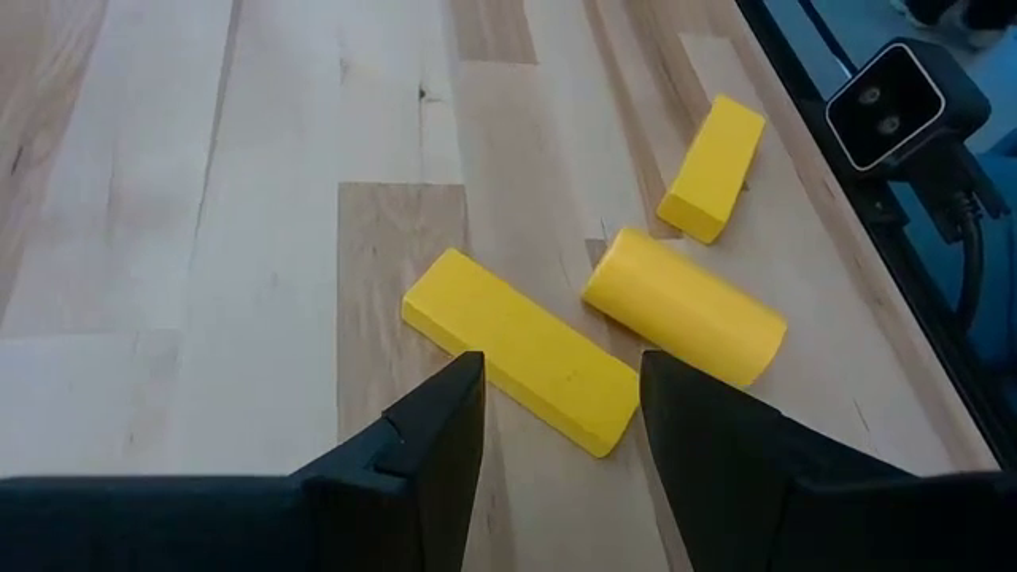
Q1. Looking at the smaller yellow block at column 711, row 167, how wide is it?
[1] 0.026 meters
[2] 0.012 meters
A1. 1

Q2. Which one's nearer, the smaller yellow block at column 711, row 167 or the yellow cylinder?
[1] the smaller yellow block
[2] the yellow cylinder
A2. 2

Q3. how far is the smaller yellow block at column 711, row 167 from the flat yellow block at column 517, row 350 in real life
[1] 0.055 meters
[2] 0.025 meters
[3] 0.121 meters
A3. 3

